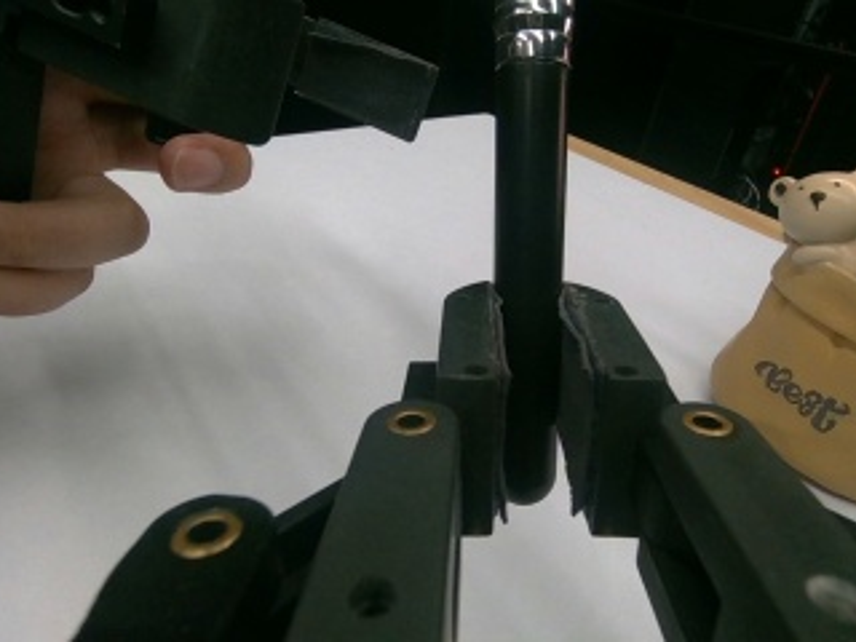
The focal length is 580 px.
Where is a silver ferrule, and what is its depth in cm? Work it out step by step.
Pixel: (541, 30)
Edge pixels: (496, 34), (571, 34)
Size in pixels = 571 − 496 = 75 px
True size ≈ 1.1 cm
Distance = focal length × true size / size in pixels = 580 × 1.1 / 75 = 8.5 cm
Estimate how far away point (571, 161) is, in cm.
50.0
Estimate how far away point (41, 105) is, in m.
0.166
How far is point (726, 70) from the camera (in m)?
1.320
